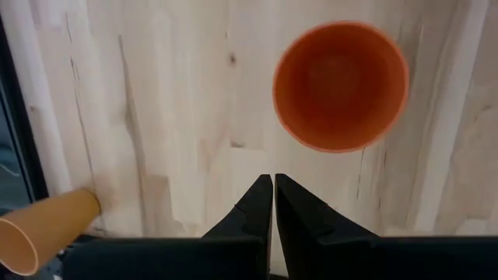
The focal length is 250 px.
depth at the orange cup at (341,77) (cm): 24.1
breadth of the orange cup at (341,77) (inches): 3.1
